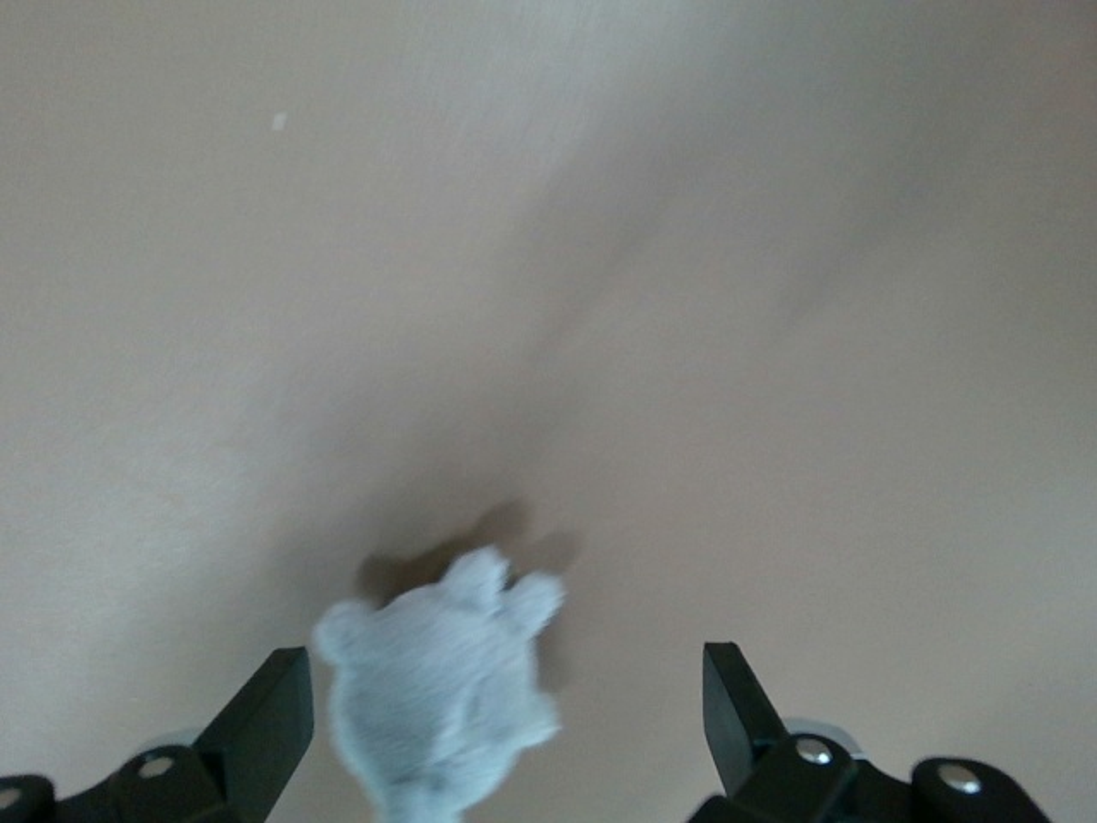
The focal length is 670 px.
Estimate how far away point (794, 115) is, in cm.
26.0
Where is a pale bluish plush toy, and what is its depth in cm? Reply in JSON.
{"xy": [436, 707], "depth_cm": 24.1}
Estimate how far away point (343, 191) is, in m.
0.253
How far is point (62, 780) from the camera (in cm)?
31.6
